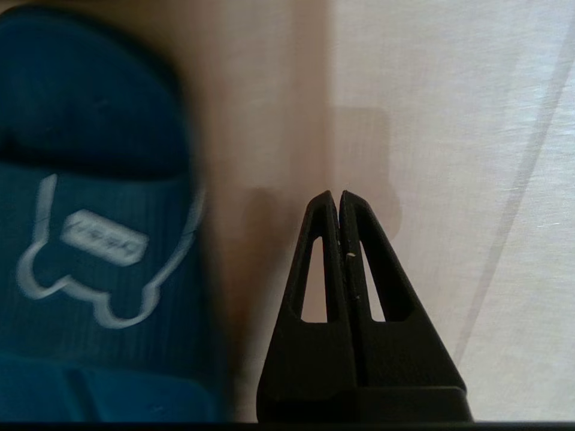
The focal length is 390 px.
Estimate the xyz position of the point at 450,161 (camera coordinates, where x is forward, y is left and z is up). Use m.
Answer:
(0.174, -0.075, 0.025)

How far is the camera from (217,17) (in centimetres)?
17.4

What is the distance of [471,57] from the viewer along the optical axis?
0.511 feet

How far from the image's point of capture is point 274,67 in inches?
6.94

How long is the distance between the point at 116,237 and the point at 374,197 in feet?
0.402

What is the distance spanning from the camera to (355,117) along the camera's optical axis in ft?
0.581

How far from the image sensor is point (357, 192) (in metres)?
0.191

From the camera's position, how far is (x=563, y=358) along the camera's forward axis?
0.646 ft

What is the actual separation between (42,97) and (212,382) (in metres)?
0.165

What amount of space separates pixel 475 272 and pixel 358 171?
79 mm

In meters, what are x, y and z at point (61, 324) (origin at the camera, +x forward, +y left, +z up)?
(0.182, 0.104, -0.051)

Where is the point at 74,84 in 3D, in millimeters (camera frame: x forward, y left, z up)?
(186, 100, 62)

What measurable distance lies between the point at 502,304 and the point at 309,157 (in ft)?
0.412

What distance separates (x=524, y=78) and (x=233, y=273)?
0.559 feet

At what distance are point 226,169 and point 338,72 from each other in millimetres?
72

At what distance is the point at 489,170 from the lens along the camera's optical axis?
17.1 cm

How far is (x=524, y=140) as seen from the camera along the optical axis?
0.163m

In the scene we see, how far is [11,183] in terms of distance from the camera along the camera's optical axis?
0.595 ft
